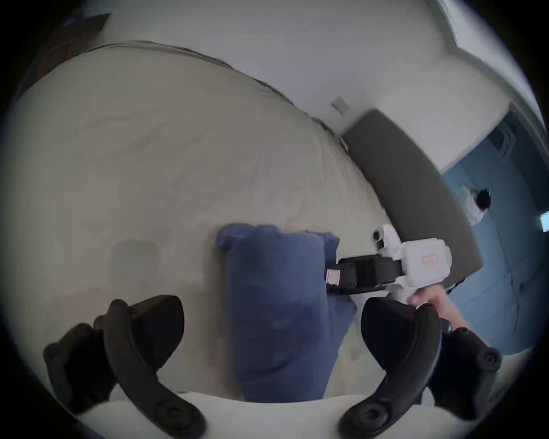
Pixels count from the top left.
In this image, the depth of pixel (175, 128) is roughly 19.6 cm.
The distance from the camera to pixel (407, 221) is 79.4 cm.
From pixel (407, 221) to pixel (402, 174) it is 31.9 cm.
In this photo, of pixel (354, 213) and pixel (389, 110), the more distant one is pixel (389, 110).
Measured point to point, pixel (352, 245) and pixel (354, 213) are 15.3 cm apart.
